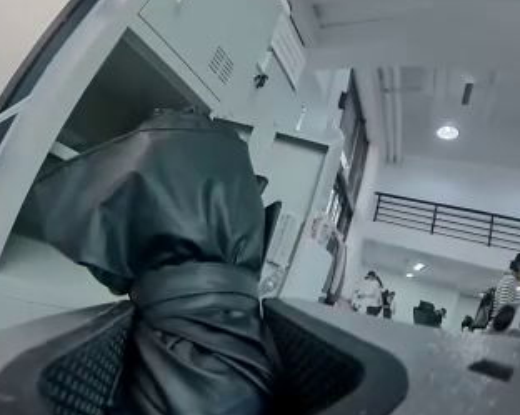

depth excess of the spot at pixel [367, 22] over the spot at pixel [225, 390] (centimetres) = 145.4
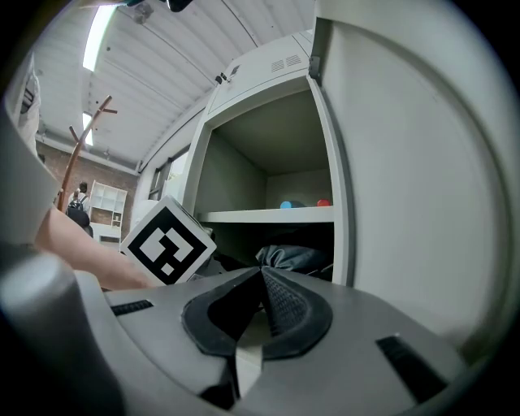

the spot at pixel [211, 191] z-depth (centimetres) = 30.2
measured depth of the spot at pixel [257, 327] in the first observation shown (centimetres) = 9.0
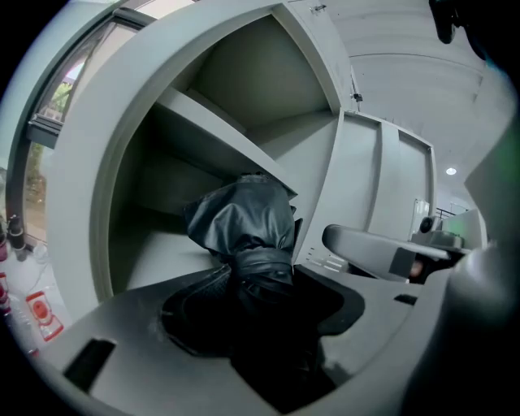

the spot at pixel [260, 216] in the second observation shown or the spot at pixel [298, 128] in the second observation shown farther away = spot at pixel [298, 128] in the second observation shown
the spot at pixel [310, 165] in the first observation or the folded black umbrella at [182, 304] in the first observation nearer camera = folded black umbrella at [182, 304] in the first observation
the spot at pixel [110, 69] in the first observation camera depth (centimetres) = 46.3
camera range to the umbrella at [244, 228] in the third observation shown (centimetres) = 10.5
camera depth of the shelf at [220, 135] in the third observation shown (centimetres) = 12.1
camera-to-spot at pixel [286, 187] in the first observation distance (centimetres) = 47.2
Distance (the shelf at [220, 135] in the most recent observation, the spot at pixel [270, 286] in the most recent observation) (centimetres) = 15.9
